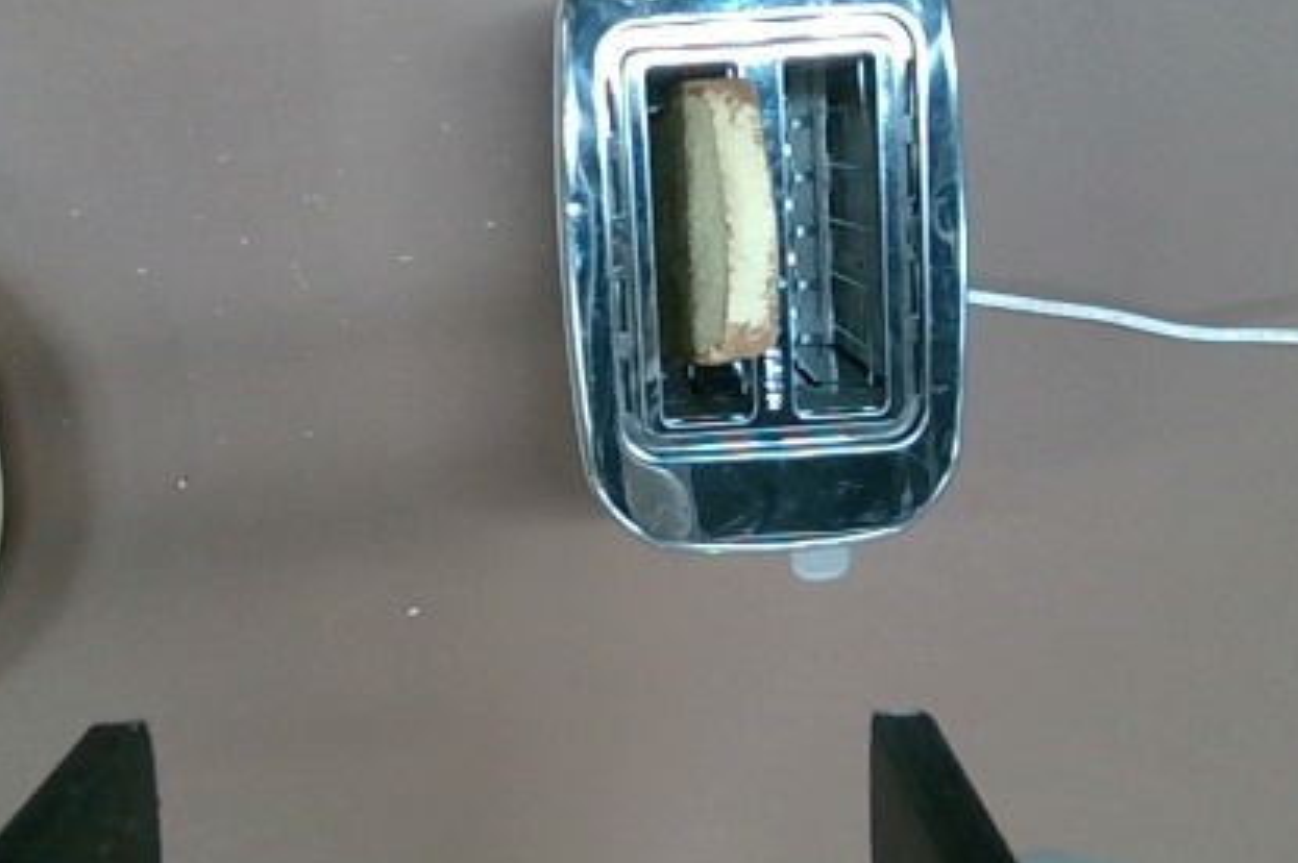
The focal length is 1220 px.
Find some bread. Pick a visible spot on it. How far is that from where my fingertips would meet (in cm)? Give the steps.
Where the fingertips would meet: pixel (516, 739), depth ≈ 16.4 cm
Bread: pixel (708, 145), depth ≈ 42.8 cm
Forward = object depth − fingertip depth = 42.8 − 16.4 = 26.4 cm
Right of the fingertips ≈ 5.1 cm
Down from the fingertips ≈ -11.4 cm
Distance = √(forward² + right² + down²) = √(26.4² + 5.1² + (-11.4)²) = 29.2 cm
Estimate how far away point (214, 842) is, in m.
0.683
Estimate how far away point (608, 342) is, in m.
0.467
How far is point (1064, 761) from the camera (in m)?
0.676
